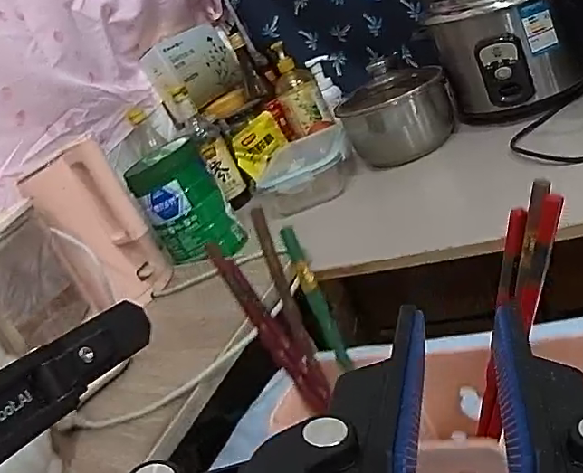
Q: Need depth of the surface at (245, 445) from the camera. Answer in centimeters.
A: 52.5 centimeters.
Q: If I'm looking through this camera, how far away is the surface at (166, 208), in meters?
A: 0.808 meters.
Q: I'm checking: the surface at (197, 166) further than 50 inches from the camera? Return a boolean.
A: False
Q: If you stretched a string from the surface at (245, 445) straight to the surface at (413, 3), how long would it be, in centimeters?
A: 90.5 centimeters.
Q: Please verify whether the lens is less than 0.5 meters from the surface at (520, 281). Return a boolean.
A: True
